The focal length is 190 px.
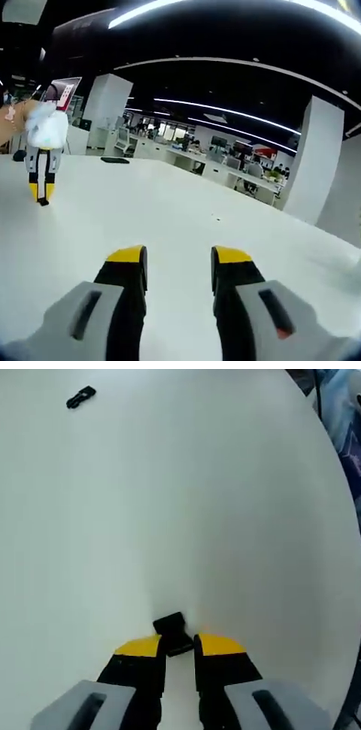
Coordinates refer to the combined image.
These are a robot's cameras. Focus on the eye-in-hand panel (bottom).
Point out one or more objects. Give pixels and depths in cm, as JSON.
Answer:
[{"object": "white table", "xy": [147, 498], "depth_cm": 13.8}]

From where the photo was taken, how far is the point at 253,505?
14.2 cm

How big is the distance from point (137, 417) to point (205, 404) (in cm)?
6.7

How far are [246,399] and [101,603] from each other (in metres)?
0.239

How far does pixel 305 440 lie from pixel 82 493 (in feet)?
0.743

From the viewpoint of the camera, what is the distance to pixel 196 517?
0.139 metres

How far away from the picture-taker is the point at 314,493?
146mm

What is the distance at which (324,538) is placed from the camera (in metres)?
0.143

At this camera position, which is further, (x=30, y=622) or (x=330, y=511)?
(x=330, y=511)

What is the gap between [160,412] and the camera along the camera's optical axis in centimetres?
14.6

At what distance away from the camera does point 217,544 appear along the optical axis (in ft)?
0.453

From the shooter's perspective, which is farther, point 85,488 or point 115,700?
point 85,488

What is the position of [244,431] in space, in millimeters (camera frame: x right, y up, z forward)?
(60, 108, 148)

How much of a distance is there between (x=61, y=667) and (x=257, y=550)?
0.633 ft

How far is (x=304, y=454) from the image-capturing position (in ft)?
0.491

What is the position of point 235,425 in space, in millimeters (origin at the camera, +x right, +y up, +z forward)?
(52, 115, 148)

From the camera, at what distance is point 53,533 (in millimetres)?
133

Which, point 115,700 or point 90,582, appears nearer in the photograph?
point 115,700
